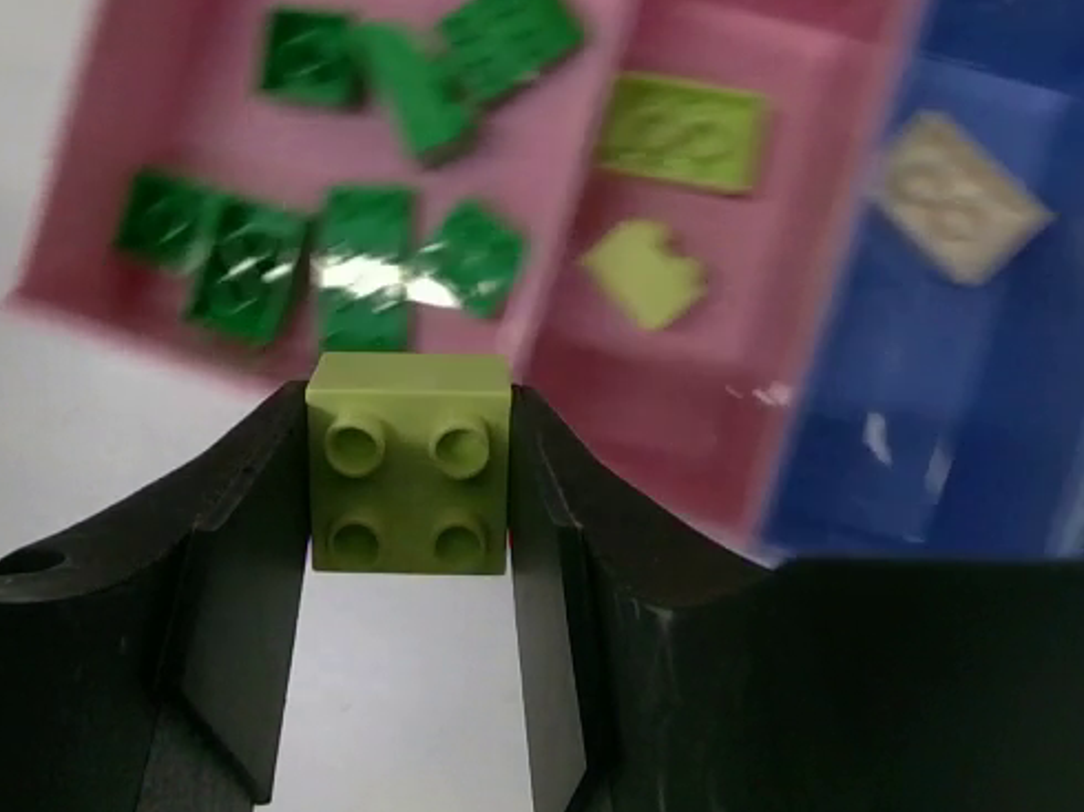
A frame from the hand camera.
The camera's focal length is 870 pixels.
<question>Would a person carrying the cream lego seen at (967, 198) over to the lime-yellow lego seen at (408, 467) have to move it toward the right or the left side of the photo?</question>
<answer>left</answer>
<question>The dark blue bin seen at (1001, 412) is the target. Which way does the lime-yellow lego seen at (408, 467) have to move in the image to reach it, right or left?</question>
<answer>right</answer>
<question>is the lime-yellow lego seen at (408, 467) closer to the camera than the cream lego seen at (967, 198) or farther? one word please</question>
<answer>closer</answer>
<question>Which way, up or down in the image, would the lime-yellow lego seen at (408, 467) have to slide to end up at the cream lego seen at (967, 198)?</question>
<answer>up</answer>
<question>From the camera's point of view, does the dark blue bin seen at (1001, 412) need to move closer or farther to get to the lime-yellow lego seen at (408, 467)?</question>
<answer>closer</answer>
<question>Which way, up or down in the image, would the cream lego seen at (967, 198) have to slide to end up at the dark blue bin seen at (1001, 412)?</question>
<answer>down</answer>
